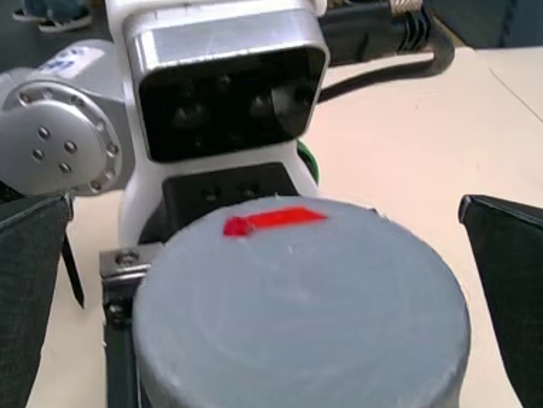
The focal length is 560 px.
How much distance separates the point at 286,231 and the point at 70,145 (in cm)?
16.9

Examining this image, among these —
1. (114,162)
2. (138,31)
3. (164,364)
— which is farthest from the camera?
(114,162)

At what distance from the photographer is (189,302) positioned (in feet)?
0.250

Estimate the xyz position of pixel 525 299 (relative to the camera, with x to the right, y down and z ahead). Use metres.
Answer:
(0.036, 0.014, 0.083)

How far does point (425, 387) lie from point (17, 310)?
53 millimetres

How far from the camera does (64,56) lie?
0.775 feet

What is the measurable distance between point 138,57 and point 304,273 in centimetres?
6.5

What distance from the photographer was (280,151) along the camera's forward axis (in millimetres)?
159

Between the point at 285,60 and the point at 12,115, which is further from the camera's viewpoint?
the point at 12,115

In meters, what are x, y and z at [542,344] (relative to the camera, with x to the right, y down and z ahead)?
(0.036, 0.019, 0.079)

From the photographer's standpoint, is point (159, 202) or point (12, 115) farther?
point (12, 115)

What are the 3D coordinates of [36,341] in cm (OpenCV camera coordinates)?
(-3.3, 2.0, 7.8)

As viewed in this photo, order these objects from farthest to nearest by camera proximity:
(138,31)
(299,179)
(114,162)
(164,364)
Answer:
(114,162) > (299,179) > (138,31) > (164,364)

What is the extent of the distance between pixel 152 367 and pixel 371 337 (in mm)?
28

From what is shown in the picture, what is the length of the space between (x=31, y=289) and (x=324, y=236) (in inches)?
1.70

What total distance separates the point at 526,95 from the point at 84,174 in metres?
0.484

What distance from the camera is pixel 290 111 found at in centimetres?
14.2

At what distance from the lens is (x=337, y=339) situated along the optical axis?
0.237 ft

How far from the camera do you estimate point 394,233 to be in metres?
0.092

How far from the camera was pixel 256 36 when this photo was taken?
0.390 feet

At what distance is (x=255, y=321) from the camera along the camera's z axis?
7.2cm

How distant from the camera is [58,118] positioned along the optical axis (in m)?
0.220

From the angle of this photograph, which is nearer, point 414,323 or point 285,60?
point 414,323
